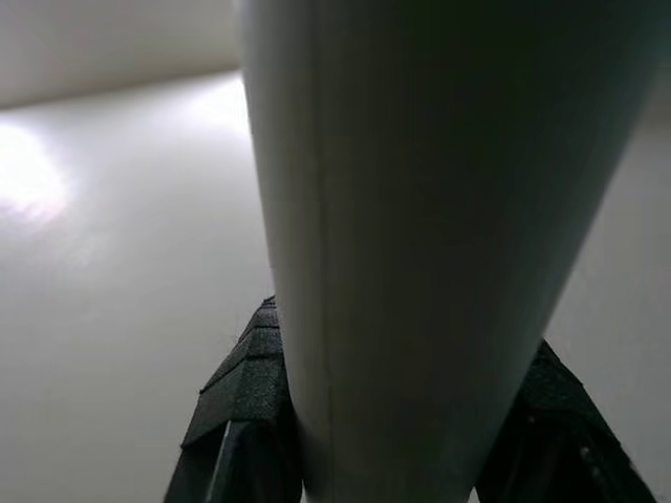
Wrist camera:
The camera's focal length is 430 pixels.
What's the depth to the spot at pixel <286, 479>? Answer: 64 mm.
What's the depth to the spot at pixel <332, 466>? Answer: 63 mm.
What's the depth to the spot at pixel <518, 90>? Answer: 42 mm.
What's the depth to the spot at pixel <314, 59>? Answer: 42 mm.
